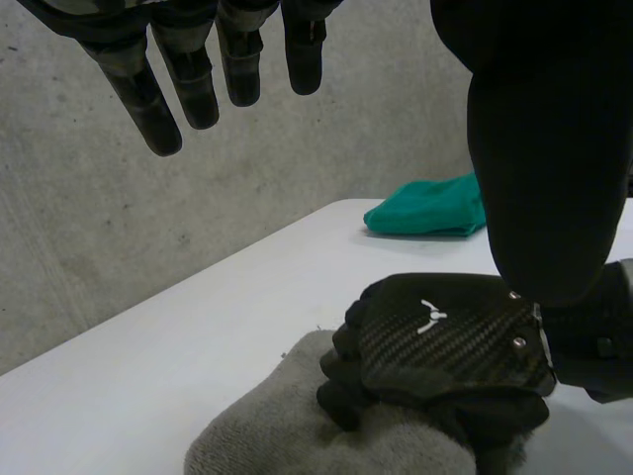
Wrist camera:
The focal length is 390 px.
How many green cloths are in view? There is one green cloth.
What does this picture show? A black robotic hand grips a fuzzy grey cloth on a white table, with a folded green cloth behind it, a concrete wall in the background and another dark robotic hand in the foreground.
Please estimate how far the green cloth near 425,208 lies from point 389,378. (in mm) Around 456 mm.
